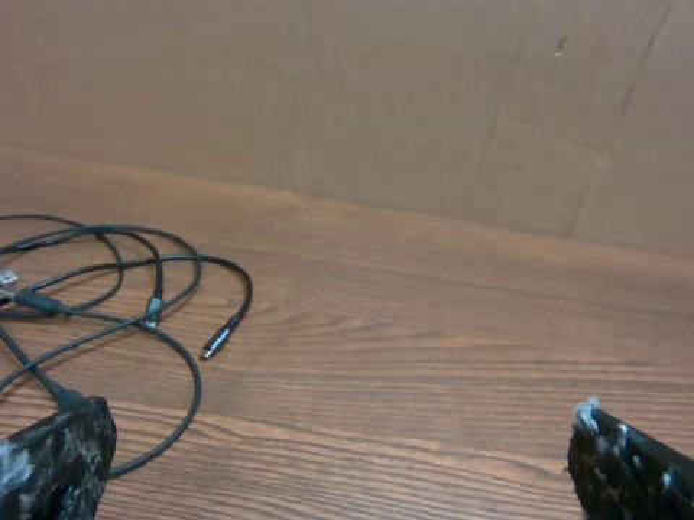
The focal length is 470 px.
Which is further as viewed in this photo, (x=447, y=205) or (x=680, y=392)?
(x=447, y=205)

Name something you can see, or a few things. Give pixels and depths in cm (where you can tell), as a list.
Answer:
- cables [57, 312]
- brown cardboard wall [464, 100]: 56.1 cm

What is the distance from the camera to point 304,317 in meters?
0.39

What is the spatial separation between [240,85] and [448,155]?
26.9 cm

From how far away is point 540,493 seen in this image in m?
0.28

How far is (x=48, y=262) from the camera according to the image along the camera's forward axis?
1.320ft

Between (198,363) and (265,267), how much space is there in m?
0.14

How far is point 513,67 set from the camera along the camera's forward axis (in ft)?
1.78

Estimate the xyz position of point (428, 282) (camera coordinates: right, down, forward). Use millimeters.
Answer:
(82, 23, 475)

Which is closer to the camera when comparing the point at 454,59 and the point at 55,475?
the point at 55,475

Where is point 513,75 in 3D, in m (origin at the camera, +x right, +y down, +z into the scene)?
(0.195, -0.216, 0.547)

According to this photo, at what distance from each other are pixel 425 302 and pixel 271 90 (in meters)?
0.32

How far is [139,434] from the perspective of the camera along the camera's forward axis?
274 millimetres

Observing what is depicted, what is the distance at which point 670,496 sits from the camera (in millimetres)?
67

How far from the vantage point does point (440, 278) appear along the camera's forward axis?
488 millimetres

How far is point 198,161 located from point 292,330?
0.33 meters

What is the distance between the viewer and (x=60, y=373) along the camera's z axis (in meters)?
0.30
